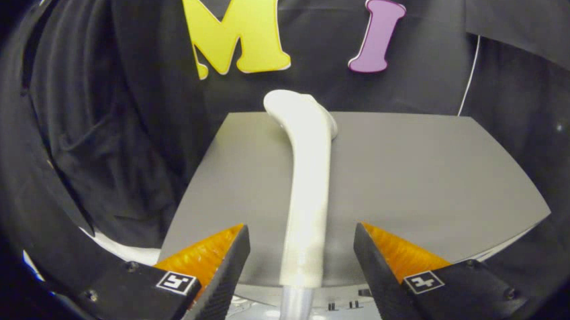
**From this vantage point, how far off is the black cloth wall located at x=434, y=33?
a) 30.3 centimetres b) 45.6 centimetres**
b

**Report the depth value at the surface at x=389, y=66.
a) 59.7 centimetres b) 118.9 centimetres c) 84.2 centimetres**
a

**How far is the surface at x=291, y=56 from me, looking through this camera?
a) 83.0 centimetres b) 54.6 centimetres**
b

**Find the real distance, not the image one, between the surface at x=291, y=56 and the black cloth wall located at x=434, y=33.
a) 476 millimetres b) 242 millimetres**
a

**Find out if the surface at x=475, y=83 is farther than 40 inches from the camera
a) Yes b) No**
b

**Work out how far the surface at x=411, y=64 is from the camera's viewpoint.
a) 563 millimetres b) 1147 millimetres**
a

